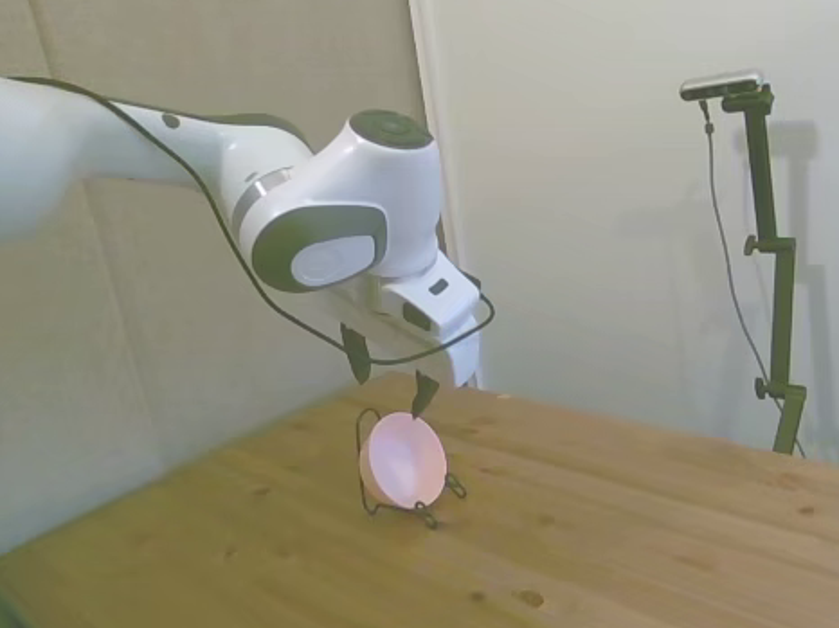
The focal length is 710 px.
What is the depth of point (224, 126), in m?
0.60
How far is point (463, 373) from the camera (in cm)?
69.1
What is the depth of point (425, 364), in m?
0.71
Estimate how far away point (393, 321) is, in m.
0.71
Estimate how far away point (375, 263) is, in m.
0.59
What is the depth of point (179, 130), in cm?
56.8
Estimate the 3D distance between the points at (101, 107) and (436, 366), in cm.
35.9
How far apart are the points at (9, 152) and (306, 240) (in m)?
0.20
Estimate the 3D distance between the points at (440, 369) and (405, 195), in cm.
19.6
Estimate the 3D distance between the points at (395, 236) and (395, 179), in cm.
5.6
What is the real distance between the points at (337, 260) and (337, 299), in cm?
17.9
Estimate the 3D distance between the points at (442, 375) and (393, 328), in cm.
6.8
